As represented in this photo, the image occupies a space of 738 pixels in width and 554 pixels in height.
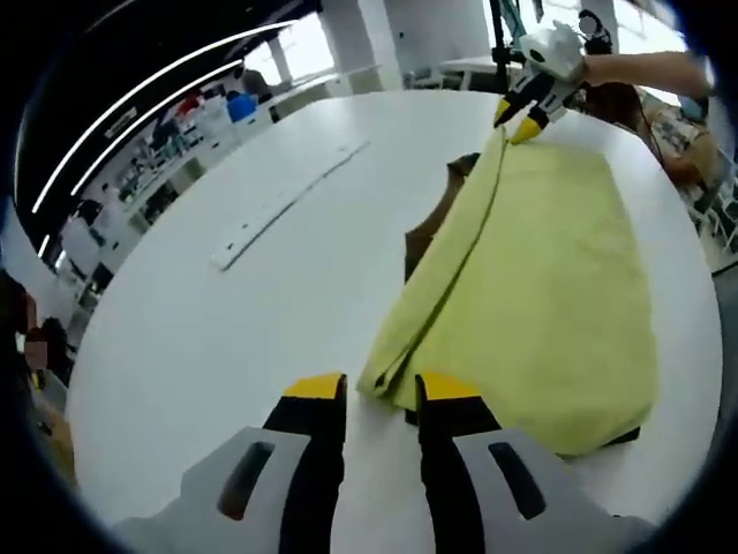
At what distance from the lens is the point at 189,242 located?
322 millimetres

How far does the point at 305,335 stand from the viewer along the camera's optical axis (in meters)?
0.170

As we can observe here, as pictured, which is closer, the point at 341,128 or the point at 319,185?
the point at 319,185

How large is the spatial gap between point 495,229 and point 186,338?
32.1cm

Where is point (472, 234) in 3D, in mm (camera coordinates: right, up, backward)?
(75, 31, -187)

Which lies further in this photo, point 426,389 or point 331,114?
point 331,114

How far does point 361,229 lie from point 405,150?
0.168m

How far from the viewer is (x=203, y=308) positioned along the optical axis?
0.215m

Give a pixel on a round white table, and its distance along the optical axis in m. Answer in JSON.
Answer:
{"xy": [209, 335], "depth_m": 0.191}

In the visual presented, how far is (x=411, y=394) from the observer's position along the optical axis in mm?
124

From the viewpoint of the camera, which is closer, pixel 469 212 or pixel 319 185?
pixel 469 212

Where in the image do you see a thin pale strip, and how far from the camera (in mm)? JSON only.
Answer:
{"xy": [288, 201], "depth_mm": 295}

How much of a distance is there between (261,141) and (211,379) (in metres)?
0.688

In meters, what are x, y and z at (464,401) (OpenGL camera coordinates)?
(0.033, -0.050, -0.083)

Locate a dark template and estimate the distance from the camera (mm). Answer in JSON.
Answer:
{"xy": [429, 238], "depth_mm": 198}

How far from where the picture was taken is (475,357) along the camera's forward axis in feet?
0.424

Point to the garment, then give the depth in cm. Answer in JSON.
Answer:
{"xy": [542, 287], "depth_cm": 14.1}

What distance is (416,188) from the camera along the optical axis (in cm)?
25.0

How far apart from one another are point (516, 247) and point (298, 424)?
0.593ft

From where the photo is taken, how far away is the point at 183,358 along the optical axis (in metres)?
0.179

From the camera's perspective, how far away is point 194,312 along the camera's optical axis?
0.216 m
